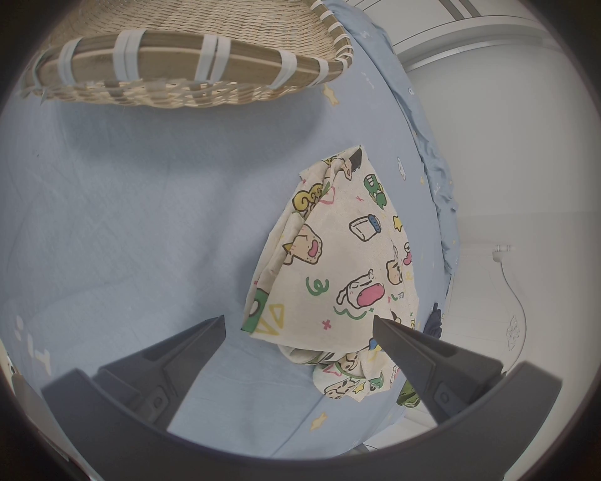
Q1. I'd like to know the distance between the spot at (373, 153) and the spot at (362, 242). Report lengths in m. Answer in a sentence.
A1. That's roughly 0.173m.

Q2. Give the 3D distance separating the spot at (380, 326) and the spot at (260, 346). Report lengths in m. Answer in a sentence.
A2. They're about 0.091m apart.

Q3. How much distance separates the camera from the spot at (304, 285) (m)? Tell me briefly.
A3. About 0.110m.

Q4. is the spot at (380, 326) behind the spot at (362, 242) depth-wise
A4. No.

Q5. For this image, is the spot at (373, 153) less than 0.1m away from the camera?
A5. No.

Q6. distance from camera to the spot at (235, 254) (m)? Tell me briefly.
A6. 0.106m.

